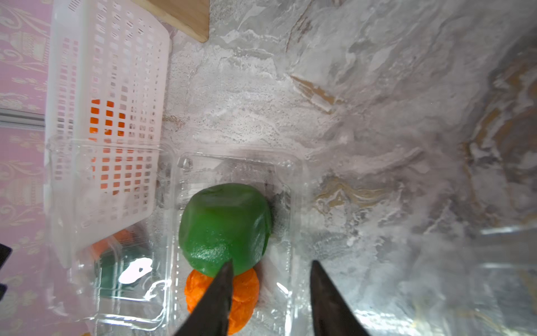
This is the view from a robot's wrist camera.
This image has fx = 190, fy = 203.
When the white perforated plastic basket @ (109, 40) is dragged toward the photo's centre, which side of it trails, right or left?
[A] left
[B] right

A

If the image were cropped to keep only x >= width / 2, would the part of the white perforated plastic basket @ (109, 40) be cut out?
[A] yes
[B] no

A

